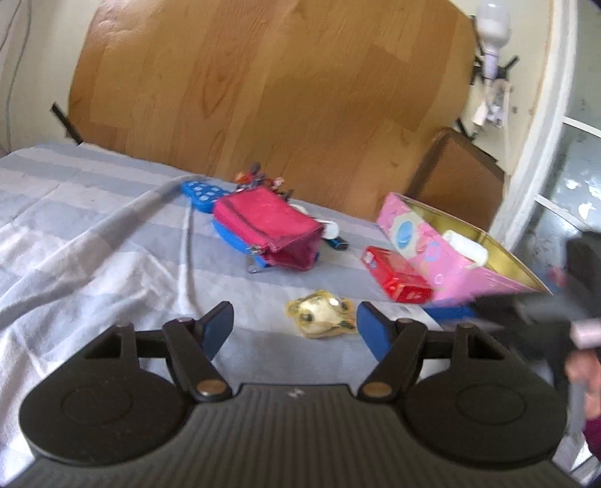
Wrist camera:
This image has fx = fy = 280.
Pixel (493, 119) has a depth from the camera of 46.3 cm.
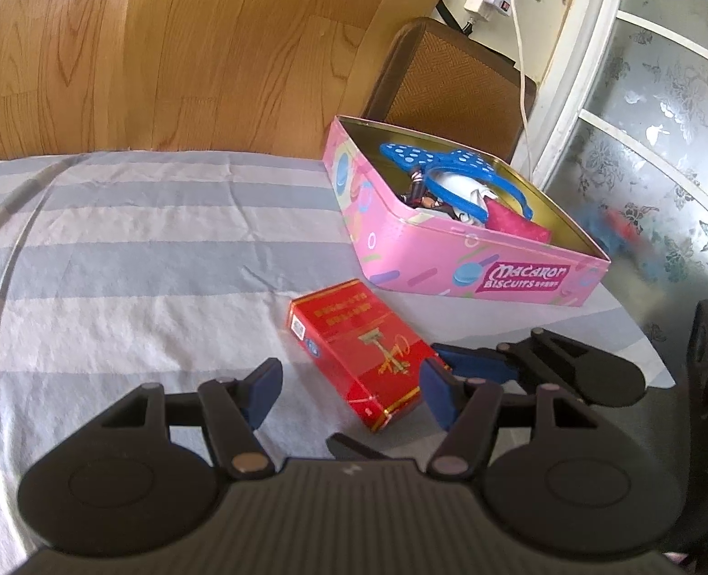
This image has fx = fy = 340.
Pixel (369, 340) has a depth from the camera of 18.9 cm.
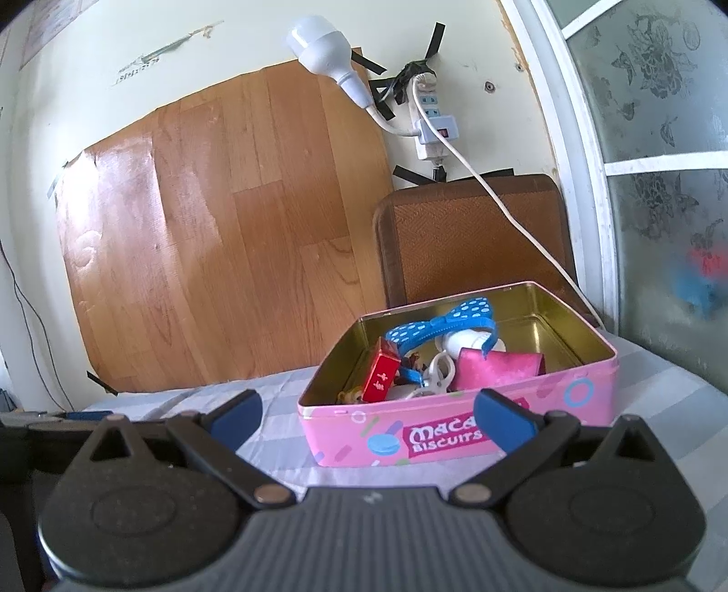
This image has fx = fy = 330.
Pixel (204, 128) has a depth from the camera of 48.4 cm.
